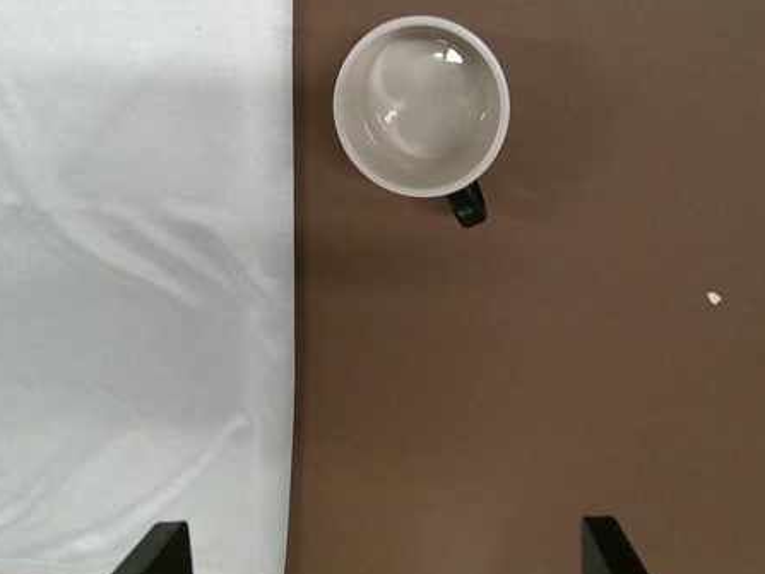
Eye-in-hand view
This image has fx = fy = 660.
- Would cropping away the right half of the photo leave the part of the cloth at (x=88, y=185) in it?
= yes
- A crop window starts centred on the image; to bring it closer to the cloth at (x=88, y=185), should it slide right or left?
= left
